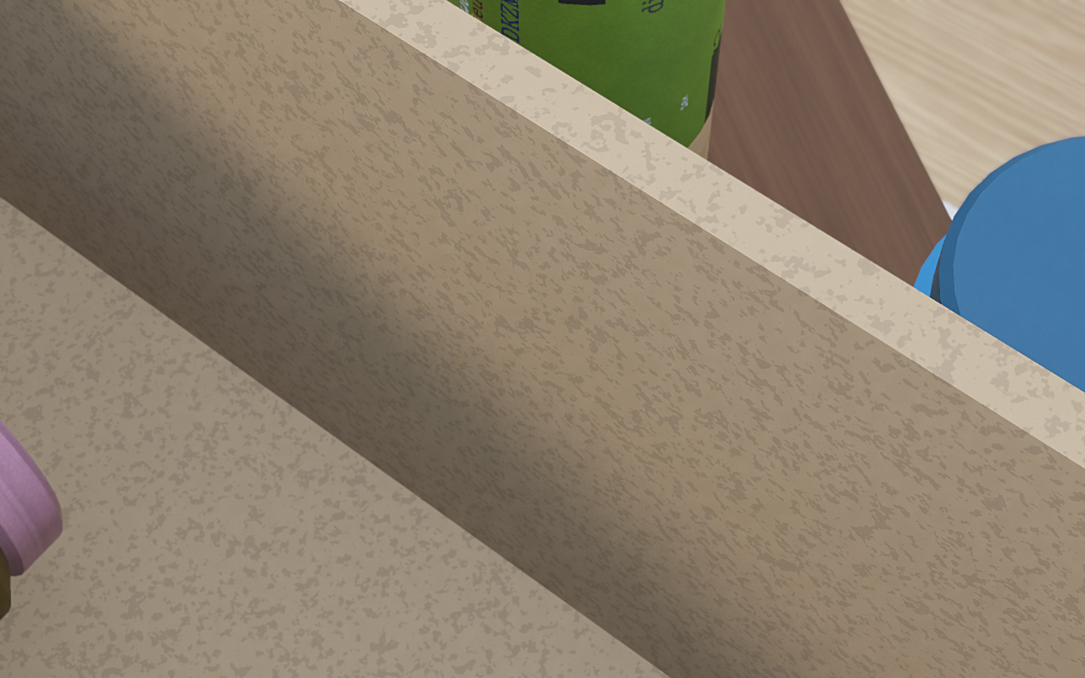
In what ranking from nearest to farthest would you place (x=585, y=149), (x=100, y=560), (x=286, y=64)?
(x=585, y=149) → (x=286, y=64) → (x=100, y=560)

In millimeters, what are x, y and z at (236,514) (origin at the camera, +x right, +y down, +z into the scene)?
(-67, 39, 453)

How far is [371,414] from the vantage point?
436 millimetres

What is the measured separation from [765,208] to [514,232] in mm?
52

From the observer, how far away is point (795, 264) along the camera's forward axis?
287 mm

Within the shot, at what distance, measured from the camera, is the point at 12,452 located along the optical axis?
0.389 m

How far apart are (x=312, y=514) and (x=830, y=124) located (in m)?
0.163

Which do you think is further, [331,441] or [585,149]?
[331,441]

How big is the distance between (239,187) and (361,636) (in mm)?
105

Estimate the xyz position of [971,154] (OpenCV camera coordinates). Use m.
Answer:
(0.334, -0.144, 1.596)

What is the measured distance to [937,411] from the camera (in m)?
0.285

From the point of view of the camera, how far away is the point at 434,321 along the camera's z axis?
378 mm

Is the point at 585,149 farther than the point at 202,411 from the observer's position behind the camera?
No

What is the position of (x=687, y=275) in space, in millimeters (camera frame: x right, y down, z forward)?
(21, -9, 303)

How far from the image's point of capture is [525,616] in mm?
440

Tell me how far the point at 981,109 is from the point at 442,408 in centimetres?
128.1

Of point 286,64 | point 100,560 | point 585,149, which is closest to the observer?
point 585,149

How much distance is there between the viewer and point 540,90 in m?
0.303

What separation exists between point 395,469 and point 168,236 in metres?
0.071

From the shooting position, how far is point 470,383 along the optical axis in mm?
388

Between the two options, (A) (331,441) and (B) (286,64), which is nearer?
(B) (286,64)

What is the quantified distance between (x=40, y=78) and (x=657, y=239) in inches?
6.80

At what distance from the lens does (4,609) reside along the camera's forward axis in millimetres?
405
